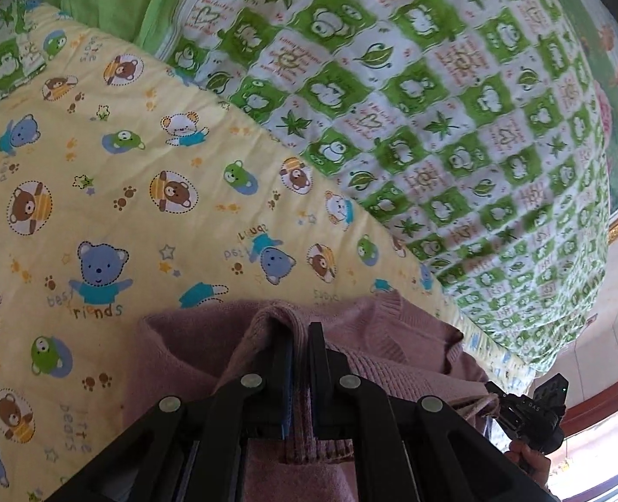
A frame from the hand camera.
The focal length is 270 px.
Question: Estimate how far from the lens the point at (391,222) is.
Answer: around 289mm

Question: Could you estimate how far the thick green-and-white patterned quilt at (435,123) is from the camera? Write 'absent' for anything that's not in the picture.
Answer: around 201mm

